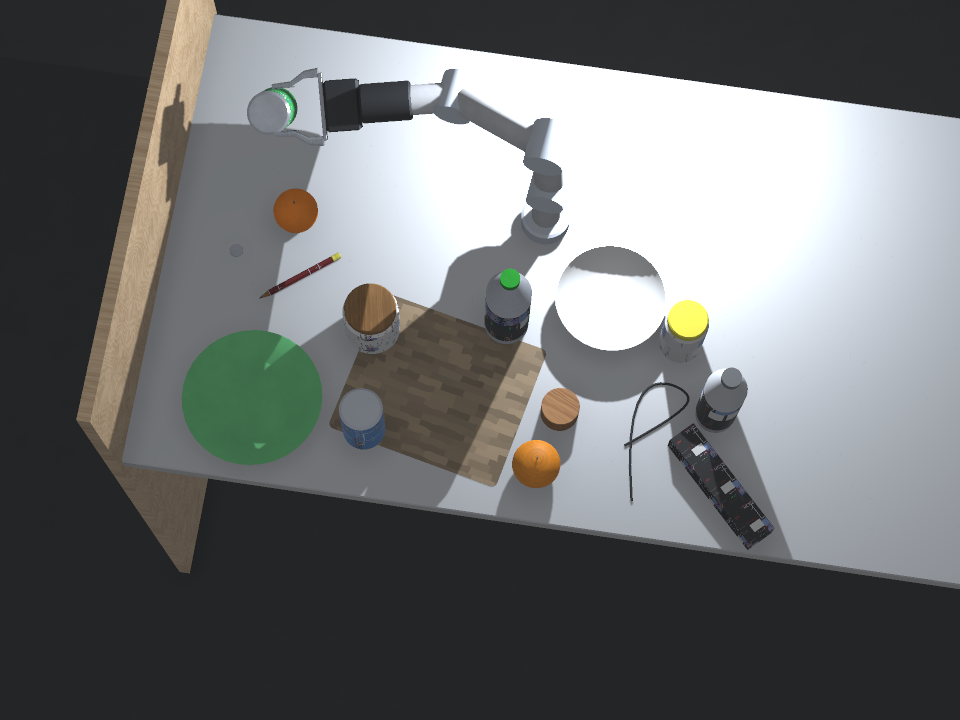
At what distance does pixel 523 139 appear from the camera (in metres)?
2.915

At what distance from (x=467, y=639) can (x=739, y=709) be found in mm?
540

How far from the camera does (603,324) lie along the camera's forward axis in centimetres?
314.3

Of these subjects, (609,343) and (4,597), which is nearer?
(609,343)

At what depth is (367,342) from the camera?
306.5 centimetres

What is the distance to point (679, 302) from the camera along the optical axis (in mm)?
3030

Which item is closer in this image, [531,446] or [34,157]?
[531,446]

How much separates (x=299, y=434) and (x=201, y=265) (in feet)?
1.075

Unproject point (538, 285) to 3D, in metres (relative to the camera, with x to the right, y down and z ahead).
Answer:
(0.093, -0.119, 3.165)

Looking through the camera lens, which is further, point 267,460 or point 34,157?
point 34,157

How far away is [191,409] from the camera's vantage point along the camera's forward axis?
3082mm

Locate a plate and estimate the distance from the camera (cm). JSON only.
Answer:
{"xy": [251, 397], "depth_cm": 310.0}

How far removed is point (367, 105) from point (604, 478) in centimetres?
67.9

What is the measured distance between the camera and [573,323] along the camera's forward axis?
10.257 feet

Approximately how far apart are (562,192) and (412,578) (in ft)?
3.686

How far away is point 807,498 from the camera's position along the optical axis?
10.066 ft

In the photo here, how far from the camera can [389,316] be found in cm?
303.5

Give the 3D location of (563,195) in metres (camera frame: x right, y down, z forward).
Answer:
(0.128, -0.251, 3.029)
